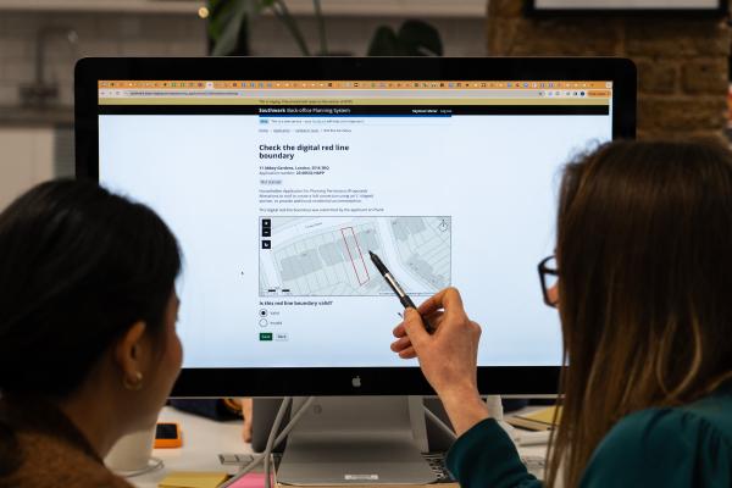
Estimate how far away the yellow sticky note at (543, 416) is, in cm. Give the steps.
Edge pixels: (523, 416), (558, 412)
Real size: about 4.5 cm
Apparent size = sqrt((558 - 523)^2 + (416 - 412)^2) = 35 px
Focal length: about 1670 px
Distance = focal length * real size / apparent size = 1670 * 4.5 / 35 = 214.7 cm
